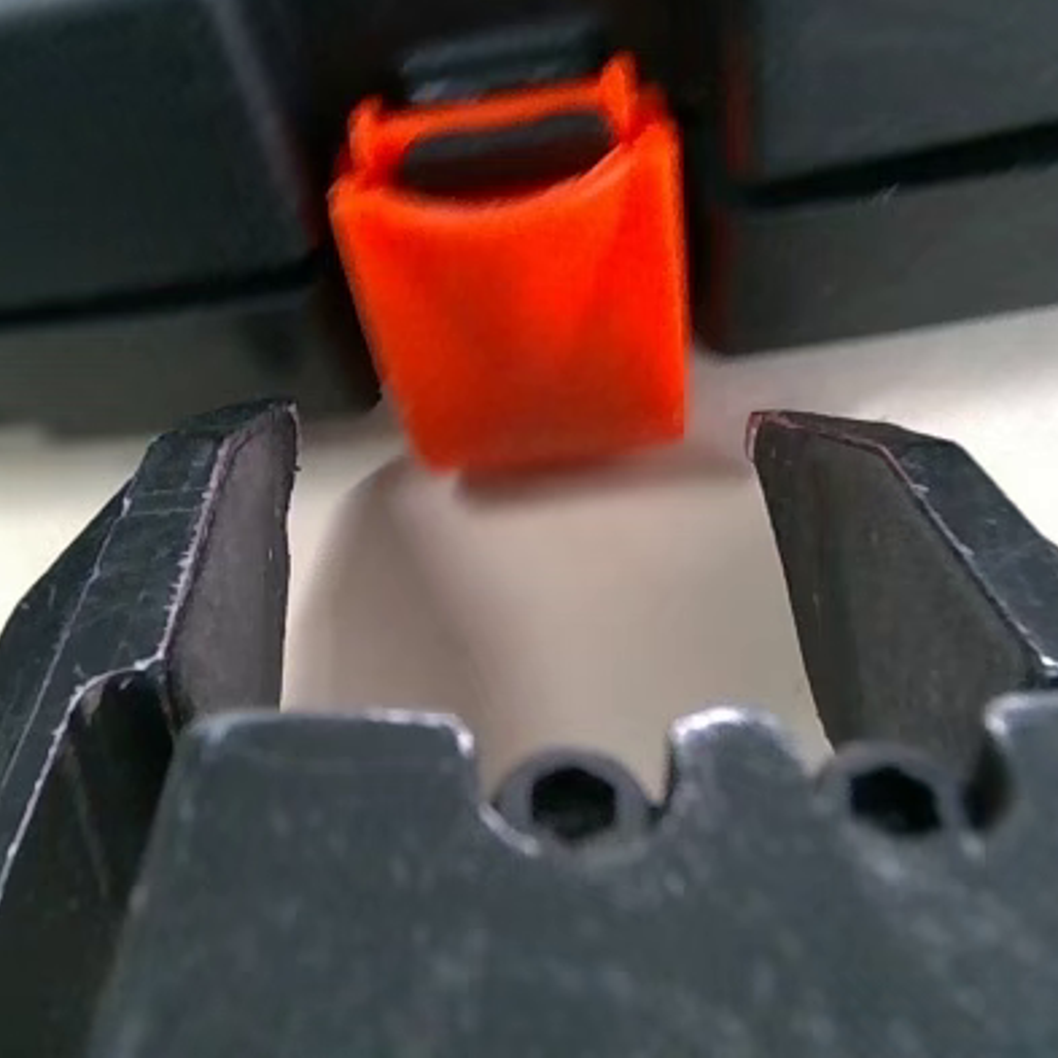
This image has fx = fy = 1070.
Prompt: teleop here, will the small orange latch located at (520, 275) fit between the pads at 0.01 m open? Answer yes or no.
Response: no

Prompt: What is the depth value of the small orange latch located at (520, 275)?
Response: approx. 0.084 m

